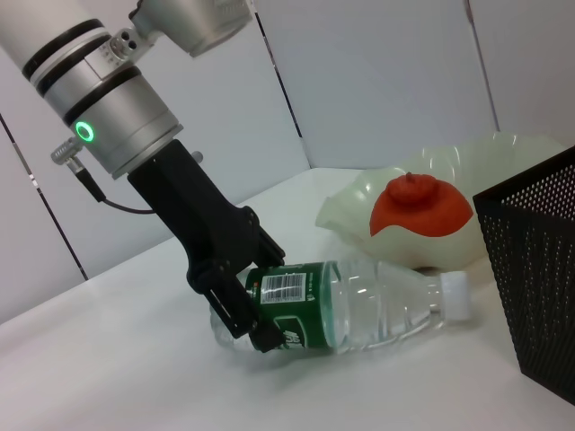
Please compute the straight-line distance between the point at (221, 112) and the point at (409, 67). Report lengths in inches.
13.0 inches.

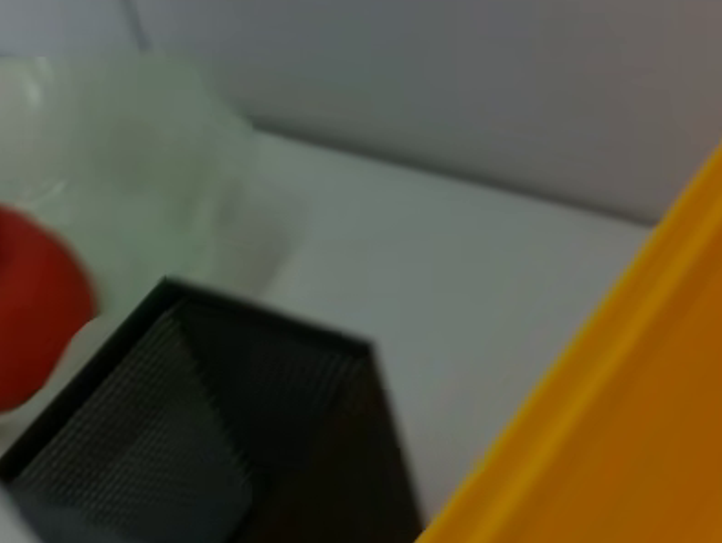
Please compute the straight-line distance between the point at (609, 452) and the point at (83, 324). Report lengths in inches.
9.6 inches.

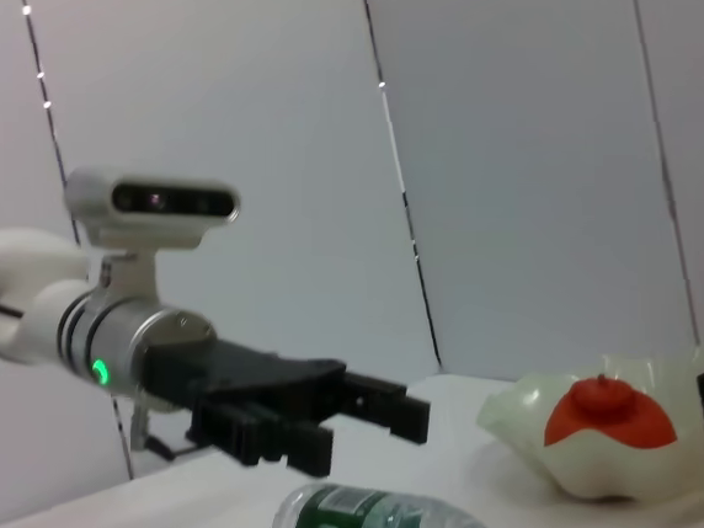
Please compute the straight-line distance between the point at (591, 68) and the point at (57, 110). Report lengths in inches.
21.7 inches.

